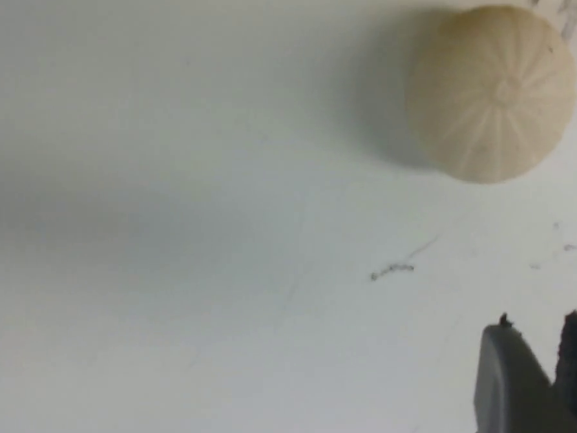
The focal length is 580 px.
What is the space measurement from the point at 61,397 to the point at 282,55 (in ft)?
0.53

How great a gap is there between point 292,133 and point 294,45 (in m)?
0.03

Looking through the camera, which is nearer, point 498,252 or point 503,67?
point 503,67

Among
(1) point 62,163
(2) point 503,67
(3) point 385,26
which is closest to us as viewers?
(2) point 503,67

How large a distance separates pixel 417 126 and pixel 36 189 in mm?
144

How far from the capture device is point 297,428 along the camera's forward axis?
229mm

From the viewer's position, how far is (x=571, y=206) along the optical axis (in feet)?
0.67

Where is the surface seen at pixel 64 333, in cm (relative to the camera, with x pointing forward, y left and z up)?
(23.4, 8.8, -4.6)

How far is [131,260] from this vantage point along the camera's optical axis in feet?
0.74

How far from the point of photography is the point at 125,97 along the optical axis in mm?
218

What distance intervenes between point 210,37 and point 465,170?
10.1cm

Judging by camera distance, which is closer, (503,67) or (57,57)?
(503,67)

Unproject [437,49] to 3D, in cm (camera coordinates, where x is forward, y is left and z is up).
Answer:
(17.9, -4.5, 5.1)

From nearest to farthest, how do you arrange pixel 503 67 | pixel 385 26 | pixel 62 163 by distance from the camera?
1. pixel 503 67
2. pixel 385 26
3. pixel 62 163

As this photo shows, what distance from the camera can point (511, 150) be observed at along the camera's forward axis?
0.17 metres

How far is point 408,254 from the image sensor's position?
0.703 feet

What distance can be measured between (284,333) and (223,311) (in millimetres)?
25

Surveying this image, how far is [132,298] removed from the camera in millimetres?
229

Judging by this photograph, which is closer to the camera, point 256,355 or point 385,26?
point 385,26

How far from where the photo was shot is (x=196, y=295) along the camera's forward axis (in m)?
0.23

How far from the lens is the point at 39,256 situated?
23.1 centimetres

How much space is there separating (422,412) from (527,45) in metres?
0.14

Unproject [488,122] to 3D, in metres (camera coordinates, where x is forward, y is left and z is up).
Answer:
(0.168, -0.057, 0.027)
